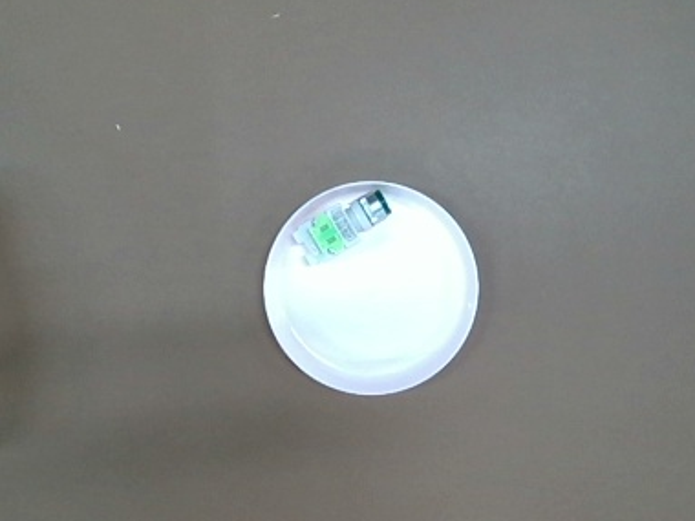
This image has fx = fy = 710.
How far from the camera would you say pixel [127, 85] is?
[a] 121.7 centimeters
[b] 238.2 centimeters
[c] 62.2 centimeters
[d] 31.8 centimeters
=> c
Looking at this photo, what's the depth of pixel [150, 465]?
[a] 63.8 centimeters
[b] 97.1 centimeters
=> a
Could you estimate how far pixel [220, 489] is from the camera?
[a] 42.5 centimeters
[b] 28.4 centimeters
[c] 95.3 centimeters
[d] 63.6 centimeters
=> d
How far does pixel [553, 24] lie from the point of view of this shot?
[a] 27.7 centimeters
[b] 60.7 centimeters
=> b
